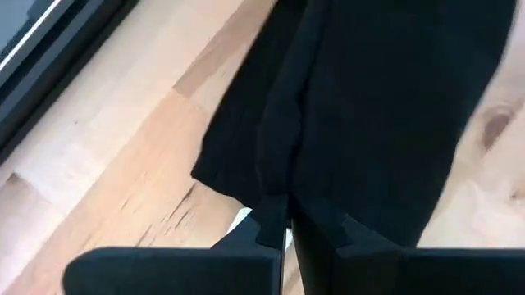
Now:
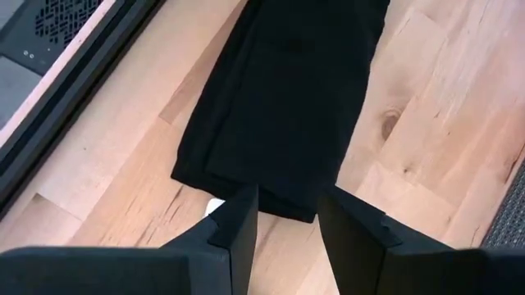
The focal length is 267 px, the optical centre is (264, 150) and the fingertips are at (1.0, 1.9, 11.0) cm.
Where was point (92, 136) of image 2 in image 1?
[87, 106]
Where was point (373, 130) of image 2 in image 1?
[472, 132]
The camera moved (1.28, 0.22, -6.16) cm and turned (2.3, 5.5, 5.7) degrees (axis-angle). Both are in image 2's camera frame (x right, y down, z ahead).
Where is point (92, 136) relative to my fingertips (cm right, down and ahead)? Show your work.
In image 1: (87, 106)
Lens distortion: small
With the camera's turn undone = (87, 106) rotated by (-2.3, -5.5, -5.7) degrees = (45, 134)
Shift in x = 45 - 92 = -47 px
Pixels from centre = 45 - 264 = -219 px
Depth = (focal length * move right - pixels from centre * move ahead) / shift = (267 * 1.28 - (-219) * (-6.16)) / (-47) = (341.76 - 1349.04) / (-47) = -1007.28 / (-47) = 21.4 cm
Right of the camera: about -14.0 cm
Down from the camera: about -1.1 cm
Offset = (right, down, depth) - fingertips = (-14.0, -1.1, 21.4) - (1.0, 1.9, 11.0) = (-15.0, -3.0, 10.4) cm
Would closing now pinch that exact spot? no
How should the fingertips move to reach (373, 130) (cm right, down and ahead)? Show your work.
In image 1: (472, 132)
Lens distortion: small
With the camera's turn undone = (472, 132) rotated by (-2.3, -5.5, -5.7) degrees = (431, 126)
Shift in x = 431 - 373 = 58 px
Pixels from centre = 431 - 264 = 167 px
Depth = (focal length * move right - pixels from centre * move ahead) / shift = (267 * 1.28 - 167 * (-6.16)) / 58 = (341.76 - (-1028.72)) / 58 = 1370.48 / 58 = 23.6 cm
Right of the camera = (x - centre x) * depth / focal length = (373 - 264) * 23.6 / 267 = 9.6 cm
Down from the camera = (y - centre y) * depth / focal length = (130 - 150) * 23.6 / 267 = -1.8 cm
Offset = (right, down, depth) - fingertips = (9.6, -1.8, 23.6) - (1.0, 1.9, 11.0) = (8.6, -3.7, 12.6) cm
Would closing now pinch that exact spot? no
